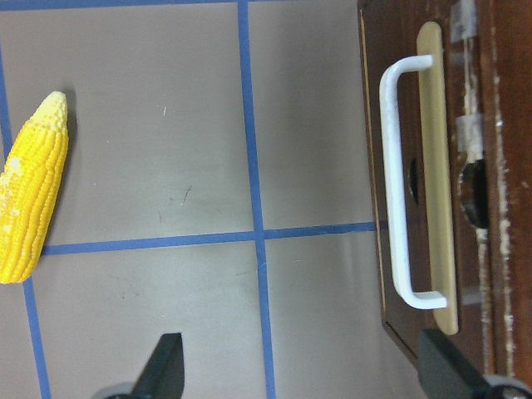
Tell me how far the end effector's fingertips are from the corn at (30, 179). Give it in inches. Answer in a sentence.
The Euclidean distance from the gripper fingertips to the corn at (30, 179) is 11.9 inches.
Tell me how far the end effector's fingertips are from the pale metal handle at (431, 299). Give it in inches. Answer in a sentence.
The Euclidean distance from the gripper fingertips to the pale metal handle at (431, 299) is 5.3 inches.
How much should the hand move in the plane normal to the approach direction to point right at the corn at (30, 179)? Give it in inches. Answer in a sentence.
To line the gripper up with the corn at (30, 179) in its own frame, it should move 8.9 inches to the left and 2.2 inches up.
